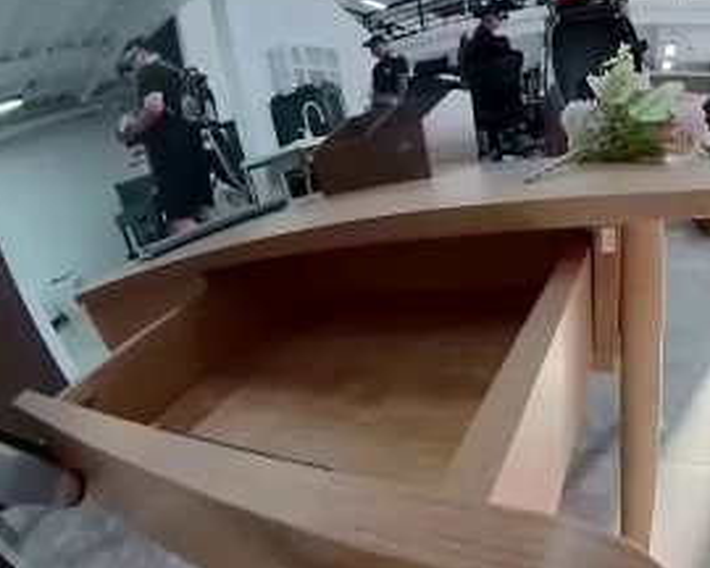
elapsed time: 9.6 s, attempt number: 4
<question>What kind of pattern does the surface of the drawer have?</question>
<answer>It has a light brown wood grain pattern.</answer>
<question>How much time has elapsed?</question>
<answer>The elapsed time is 9.6 seconds.</answer>
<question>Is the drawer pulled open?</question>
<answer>Yes, it's open.</answer>
<question>Depth estimate for the table leg at x=642, y=385, please. In millimeters, please. Just the number.</question>
<answer>235</answer>
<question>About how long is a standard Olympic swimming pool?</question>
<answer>An Olympic swimming pool is 50 metres long.</answer>
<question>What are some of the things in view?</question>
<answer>Wooden table, drawer, flowers, people, sink faucet</answer>
